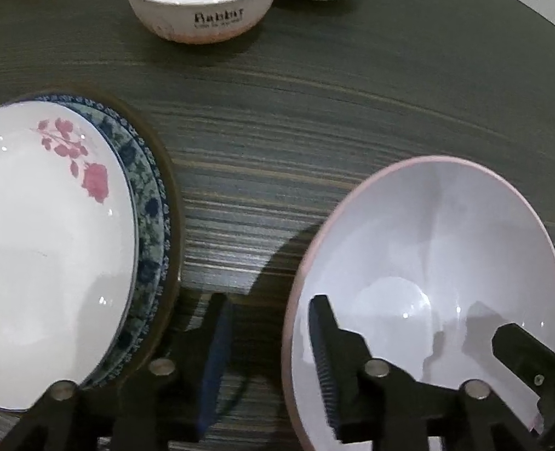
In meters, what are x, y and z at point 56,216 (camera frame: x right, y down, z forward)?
(-0.119, -0.004, 0.156)

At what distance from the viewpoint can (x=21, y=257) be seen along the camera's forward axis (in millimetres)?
150

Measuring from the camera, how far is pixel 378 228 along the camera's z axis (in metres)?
0.158

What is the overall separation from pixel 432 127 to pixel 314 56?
103 mm

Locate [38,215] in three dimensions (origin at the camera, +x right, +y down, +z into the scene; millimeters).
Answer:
(-133, -4, 156)

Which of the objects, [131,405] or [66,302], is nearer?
[131,405]

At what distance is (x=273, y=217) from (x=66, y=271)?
12.0cm

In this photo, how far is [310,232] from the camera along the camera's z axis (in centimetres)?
19.8

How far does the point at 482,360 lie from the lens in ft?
0.514

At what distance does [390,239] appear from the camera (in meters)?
0.164

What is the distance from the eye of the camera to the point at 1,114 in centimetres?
15.0

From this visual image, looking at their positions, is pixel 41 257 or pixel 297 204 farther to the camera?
pixel 297 204

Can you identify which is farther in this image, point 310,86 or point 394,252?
point 310,86

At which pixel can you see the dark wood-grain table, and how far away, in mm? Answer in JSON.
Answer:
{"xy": [301, 119], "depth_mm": 214}

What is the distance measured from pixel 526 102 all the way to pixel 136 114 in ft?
1.159

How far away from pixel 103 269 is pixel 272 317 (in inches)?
3.65

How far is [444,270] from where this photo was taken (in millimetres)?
172

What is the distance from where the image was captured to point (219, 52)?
218 millimetres
